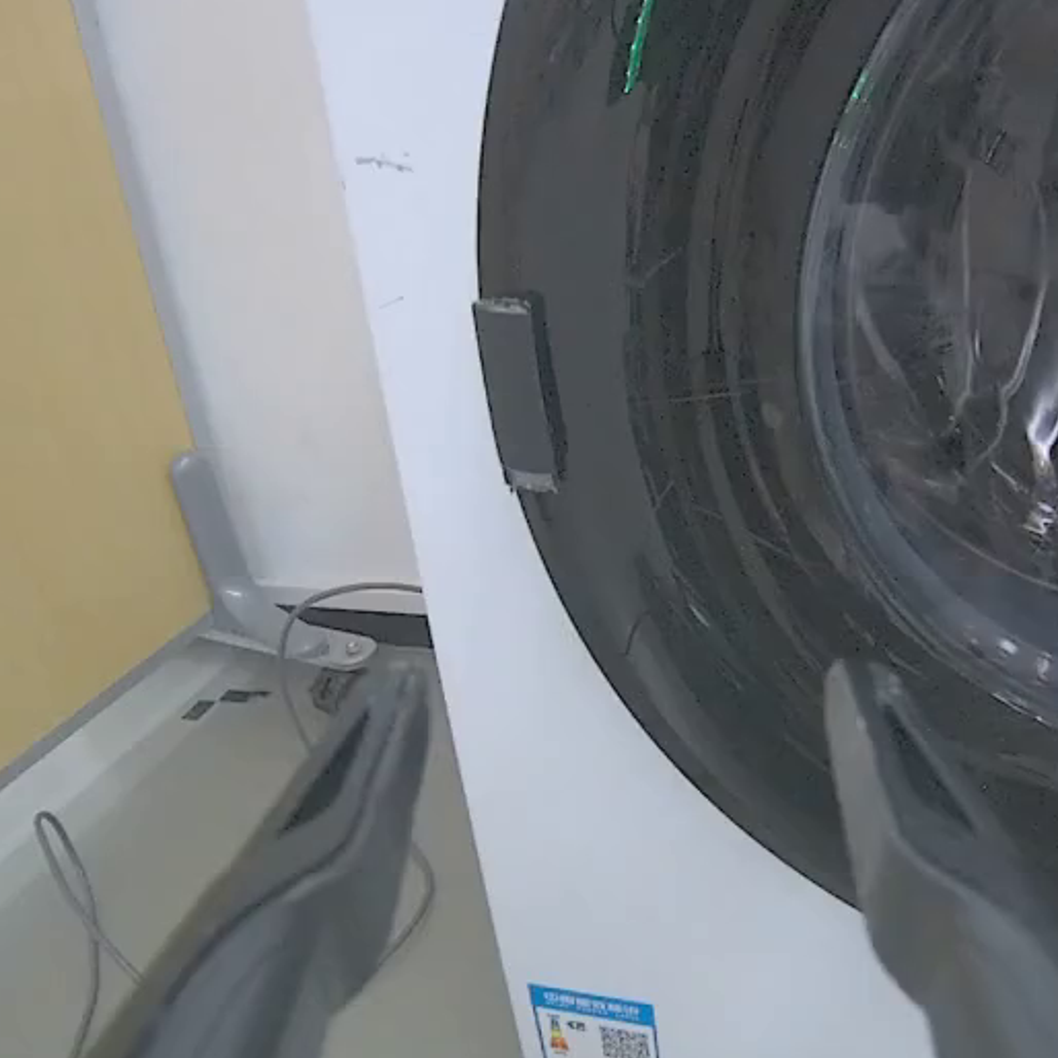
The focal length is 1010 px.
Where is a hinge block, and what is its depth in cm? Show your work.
Location: (521, 394)
Edge pixels: (505, 297), (538, 494)
Size in pixels = sqrt((538 - 505)^2 + (494 - 297)^2) = 200 px
True size ≈ 6.1 cm
Depth = focal length * true size / size in pixels = 1010 * 6.1 / 200 = 30.8 cm
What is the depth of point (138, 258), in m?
0.92
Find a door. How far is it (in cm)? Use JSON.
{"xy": [680, 536], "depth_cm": 34.1}
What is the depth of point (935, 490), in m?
0.37
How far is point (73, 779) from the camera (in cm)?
94.2
